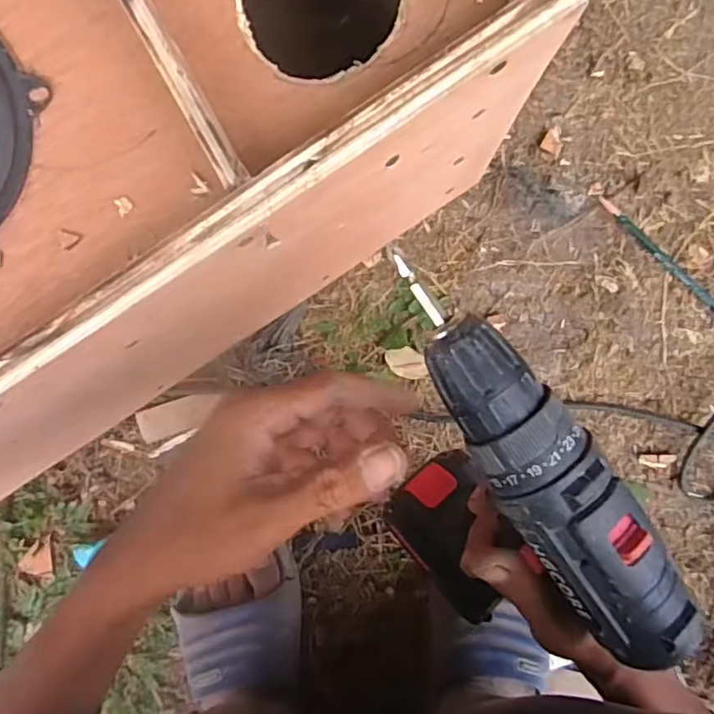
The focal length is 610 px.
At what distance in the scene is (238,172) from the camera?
0.265m

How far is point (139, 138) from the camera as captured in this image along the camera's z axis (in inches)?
11.64

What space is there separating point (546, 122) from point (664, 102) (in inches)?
4.12

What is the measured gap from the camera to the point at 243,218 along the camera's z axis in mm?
263

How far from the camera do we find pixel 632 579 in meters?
0.240

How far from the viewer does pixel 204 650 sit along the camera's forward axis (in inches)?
21.21

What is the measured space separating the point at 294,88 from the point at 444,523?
0.278m

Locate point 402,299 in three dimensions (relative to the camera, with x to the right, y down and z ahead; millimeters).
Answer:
(42, -51, 553)

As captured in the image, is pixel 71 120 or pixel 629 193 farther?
pixel 629 193

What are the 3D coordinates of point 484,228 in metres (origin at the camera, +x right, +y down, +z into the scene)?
(0.114, -0.114, 0.549)

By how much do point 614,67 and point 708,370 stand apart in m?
0.282

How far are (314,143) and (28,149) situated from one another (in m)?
0.141

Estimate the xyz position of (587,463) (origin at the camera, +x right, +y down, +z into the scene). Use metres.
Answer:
(0.093, 0.044, 0.240)

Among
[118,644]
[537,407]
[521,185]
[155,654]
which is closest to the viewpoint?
[537,407]

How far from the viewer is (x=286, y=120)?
0.293 m

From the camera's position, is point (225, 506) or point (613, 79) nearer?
point (225, 506)

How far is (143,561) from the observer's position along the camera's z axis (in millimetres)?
270

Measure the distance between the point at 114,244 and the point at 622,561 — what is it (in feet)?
0.880

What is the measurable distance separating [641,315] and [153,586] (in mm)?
465

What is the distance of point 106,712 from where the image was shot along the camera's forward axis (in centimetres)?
58.9

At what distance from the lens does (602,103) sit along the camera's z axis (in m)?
0.544

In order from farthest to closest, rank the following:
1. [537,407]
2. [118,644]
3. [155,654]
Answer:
[155,654]
[118,644]
[537,407]

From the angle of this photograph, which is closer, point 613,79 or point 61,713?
point 61,713
